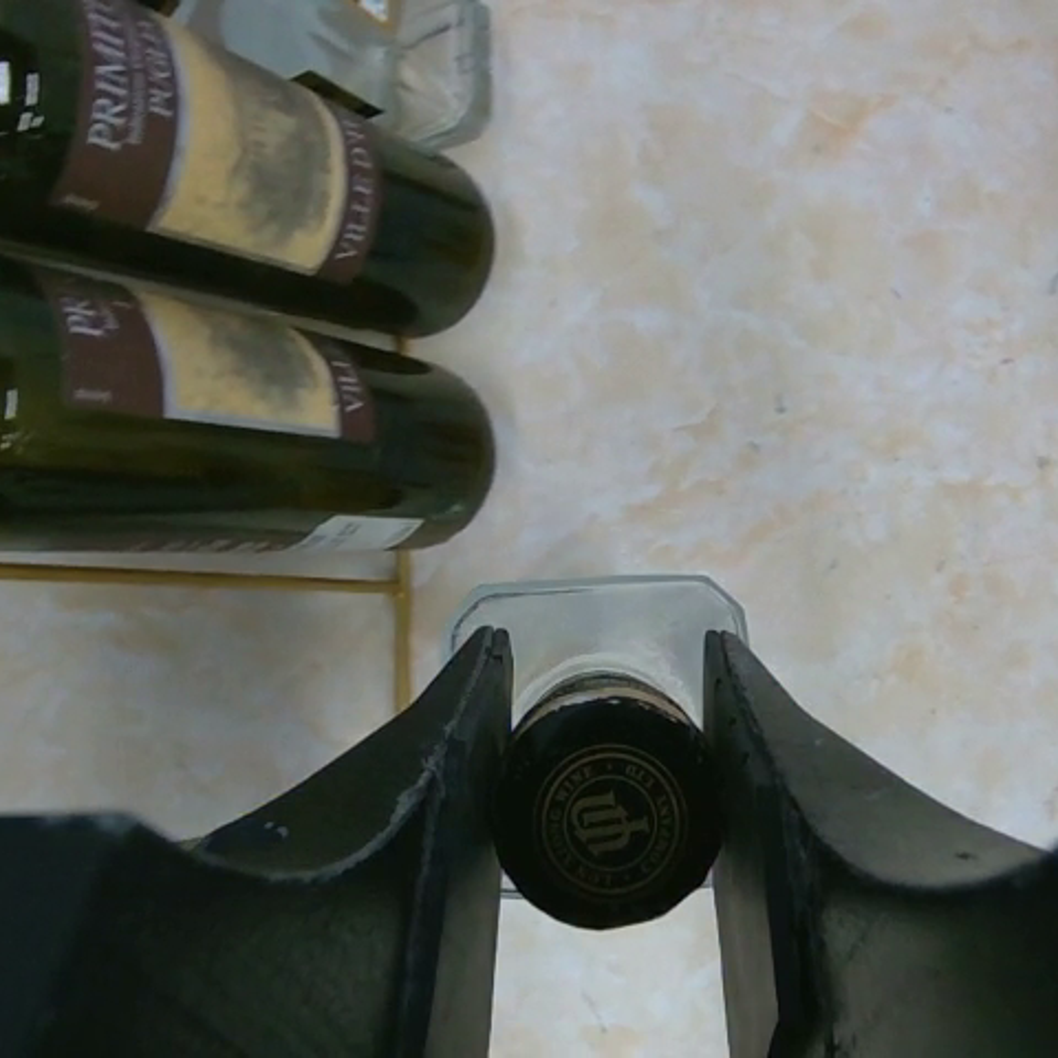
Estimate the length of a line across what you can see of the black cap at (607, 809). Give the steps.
Physical span ≈ 3.0 cm
Edges: (607, 675), (607, 926)
Span in pixels = 926 − 675 = 251 px
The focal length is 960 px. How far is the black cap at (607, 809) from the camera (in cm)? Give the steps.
Depth = focal length × physical span / span in pixels = 960 × 3.0 / 251 = 11.5 cm
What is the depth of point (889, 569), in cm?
46.9
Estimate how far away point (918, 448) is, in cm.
47.9
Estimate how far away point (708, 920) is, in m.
0.426
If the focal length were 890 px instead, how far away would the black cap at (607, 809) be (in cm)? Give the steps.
Depth = focal length × physical span / span in pixels = 890 × 3.0 / 251 = 10.6 cm
